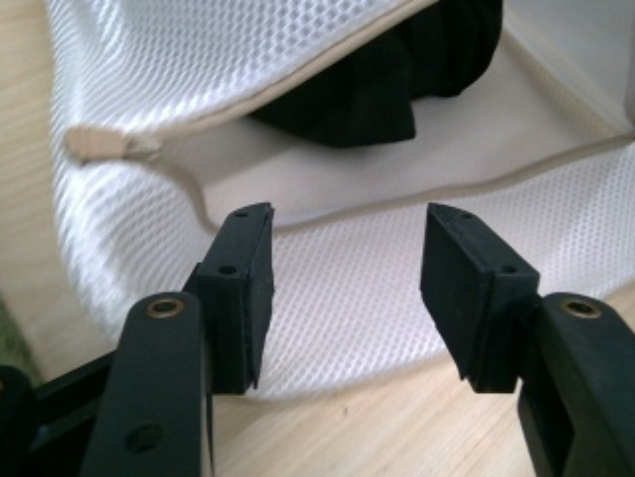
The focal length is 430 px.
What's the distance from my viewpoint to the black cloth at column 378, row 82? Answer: 20.9 cm
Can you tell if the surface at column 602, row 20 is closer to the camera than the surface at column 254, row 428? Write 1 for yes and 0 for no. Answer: 0
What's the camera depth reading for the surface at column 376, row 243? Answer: 22.7 cm
